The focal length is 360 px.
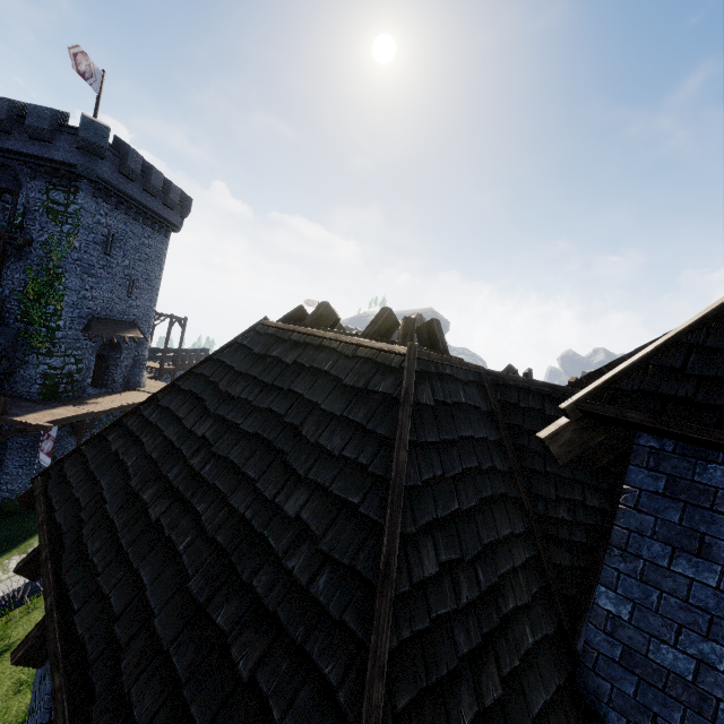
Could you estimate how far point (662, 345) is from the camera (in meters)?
3.15

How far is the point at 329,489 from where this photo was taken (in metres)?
2.86

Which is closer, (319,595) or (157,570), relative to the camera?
(319,595)

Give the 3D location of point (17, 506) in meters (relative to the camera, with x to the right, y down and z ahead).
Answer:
(-19.88, 8.32, 20.89)

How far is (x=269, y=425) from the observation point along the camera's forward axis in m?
3.76

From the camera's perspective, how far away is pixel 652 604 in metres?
2.94

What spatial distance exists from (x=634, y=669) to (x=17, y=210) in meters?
31.7

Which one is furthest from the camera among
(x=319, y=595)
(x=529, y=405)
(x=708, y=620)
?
(x=529, y=405)

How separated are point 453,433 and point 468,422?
16.2 inches

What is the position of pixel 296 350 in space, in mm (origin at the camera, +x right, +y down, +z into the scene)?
(-810, -148, 4508)

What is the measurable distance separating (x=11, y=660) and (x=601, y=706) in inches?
211

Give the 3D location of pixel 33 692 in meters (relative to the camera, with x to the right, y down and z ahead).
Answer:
(-4.61, 4.64, 5.07)

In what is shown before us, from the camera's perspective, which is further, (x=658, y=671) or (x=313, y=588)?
(x=658, y=671)

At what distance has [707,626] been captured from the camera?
8.87ft

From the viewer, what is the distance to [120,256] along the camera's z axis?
85.6 feet

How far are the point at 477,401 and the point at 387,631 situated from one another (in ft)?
8.37

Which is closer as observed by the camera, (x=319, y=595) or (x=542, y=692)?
(x=319, y=595)

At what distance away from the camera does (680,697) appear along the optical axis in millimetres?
2754

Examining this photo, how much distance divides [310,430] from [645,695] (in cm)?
345

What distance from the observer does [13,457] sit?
68.5ft

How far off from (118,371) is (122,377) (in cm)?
92

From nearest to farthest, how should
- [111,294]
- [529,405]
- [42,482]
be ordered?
[529,405], [42,482], [111,294]

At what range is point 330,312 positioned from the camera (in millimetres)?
5242
